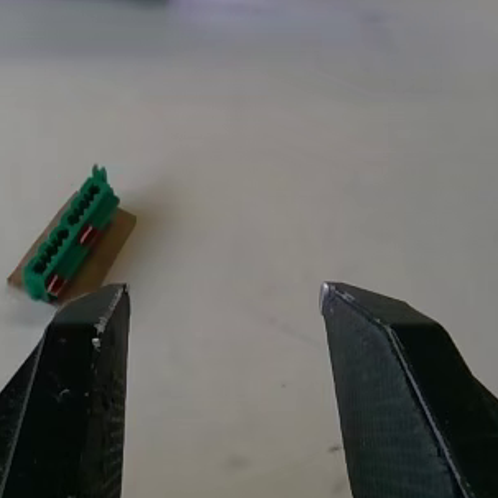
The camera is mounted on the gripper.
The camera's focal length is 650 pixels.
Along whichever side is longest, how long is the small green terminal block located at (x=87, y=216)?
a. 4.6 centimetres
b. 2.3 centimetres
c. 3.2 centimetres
a. 4.6 centimetres
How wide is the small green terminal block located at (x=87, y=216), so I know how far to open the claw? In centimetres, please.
1.3 centimetres.
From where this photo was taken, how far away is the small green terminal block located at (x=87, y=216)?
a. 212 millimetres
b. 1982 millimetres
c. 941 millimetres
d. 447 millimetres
a. 212 millimetres
